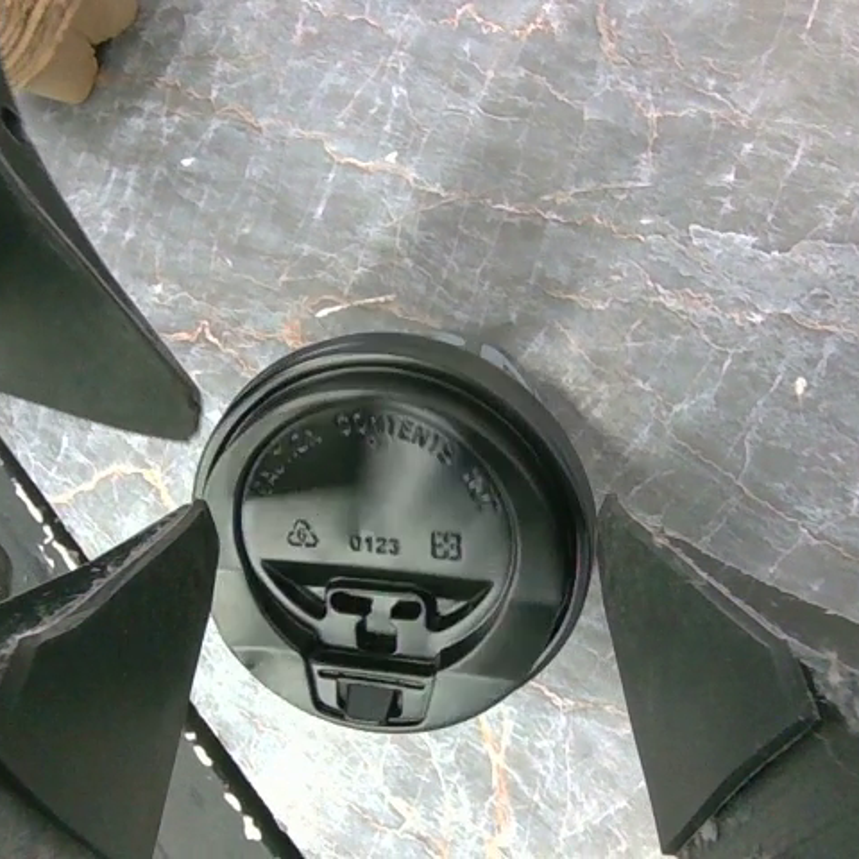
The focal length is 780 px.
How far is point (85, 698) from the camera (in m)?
0.090
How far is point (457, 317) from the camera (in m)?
0.275
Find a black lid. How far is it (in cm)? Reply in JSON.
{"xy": [392, 487], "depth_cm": 15.4}
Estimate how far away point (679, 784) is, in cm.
10.5
